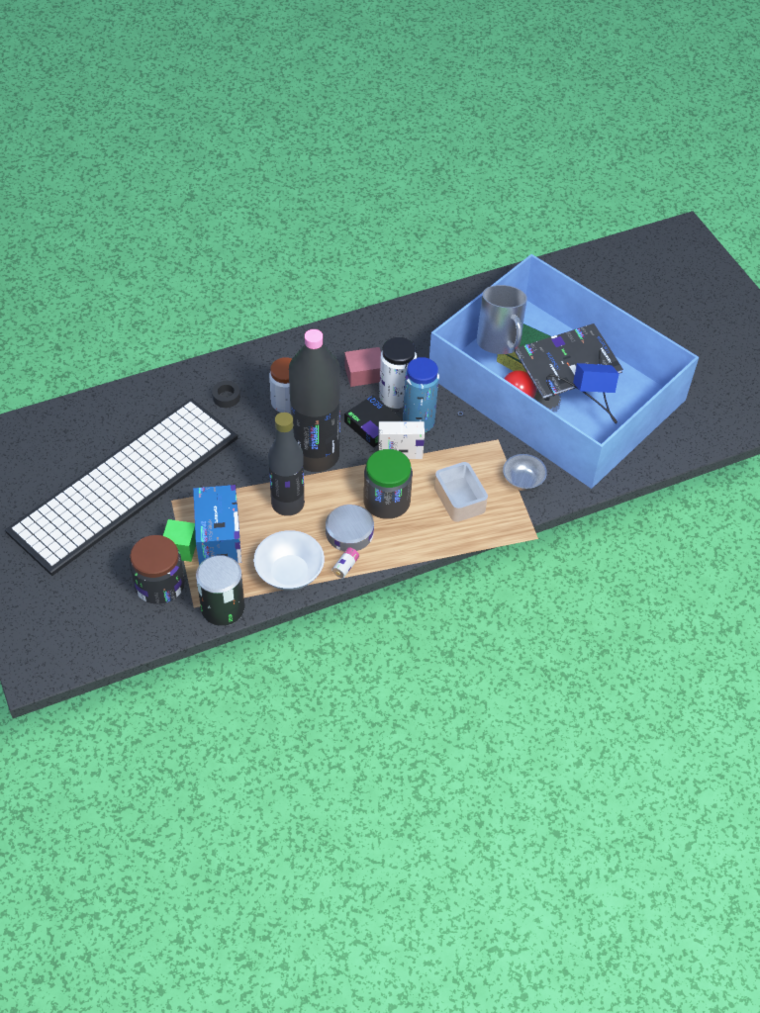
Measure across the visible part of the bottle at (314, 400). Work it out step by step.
Actual size ≈ 8.4 cm
Opposite edges: (290, 400), (338, 400)
Size in pixels = 338 - 290 = 48 px
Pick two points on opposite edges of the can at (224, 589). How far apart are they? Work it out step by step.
Actual size ≈ 7.1 cm
Opposite edges: (199, 593), (242, 587)
Size in pixels = √((242 - 199)² + (593 - 587)²) = 43 px
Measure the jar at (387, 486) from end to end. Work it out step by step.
Actual size ≈ 12.5 cm
Opposite edges: (386, 518), (389, 449)
Size in pixels = √((389 - 386)² + (518 - 449)²) = 69 px
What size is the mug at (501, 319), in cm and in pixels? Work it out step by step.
Actual size ≈ 13.3 cm
Opposite edges: (497, 353), (506, 285)
Size in pixels = √((506 - 497)² + (353 - 285)²) = 69 px
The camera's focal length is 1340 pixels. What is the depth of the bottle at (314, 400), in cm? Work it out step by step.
Distance = focal length × actual size / size in pixels = 1340 × 8.4 / 48 = 234.5 cm
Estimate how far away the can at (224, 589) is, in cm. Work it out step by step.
Distance = focal length × actual size / size in pixels = 1340 × 7.1 / 43 = 221.3 cm
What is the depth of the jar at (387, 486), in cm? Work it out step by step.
Distance = focal length × actual size / size in pixels = 1340 × 12.5 / 69 = 242.8 cm
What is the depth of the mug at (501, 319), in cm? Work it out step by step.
Distance = focal length × actual size / size in pixels = 1340 × 13.3 / 69 = 258.3 cm
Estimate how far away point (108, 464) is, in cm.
244.0
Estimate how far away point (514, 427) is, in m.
2.514
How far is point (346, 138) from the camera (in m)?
4.271
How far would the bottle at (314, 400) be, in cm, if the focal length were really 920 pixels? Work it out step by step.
Distance = focal length × actual size / size in pixels = 920 × 8.4 / 48 = 161.0 cm
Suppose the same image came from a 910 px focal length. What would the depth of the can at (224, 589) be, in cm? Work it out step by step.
Distance = focal length × actual size / size in pixels = 910 × 7.1 / 43 = 150.3 cm
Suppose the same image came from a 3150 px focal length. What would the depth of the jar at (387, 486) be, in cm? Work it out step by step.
Distance = focal length × actual size / size in pixels = 3150 × 12.5 / 69 = 570.7 cm
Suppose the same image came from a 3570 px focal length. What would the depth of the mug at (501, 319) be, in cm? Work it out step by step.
Distance = focal length × actual size / size in pixels = 3570 × 13.3 / 69 = 688.1 cm
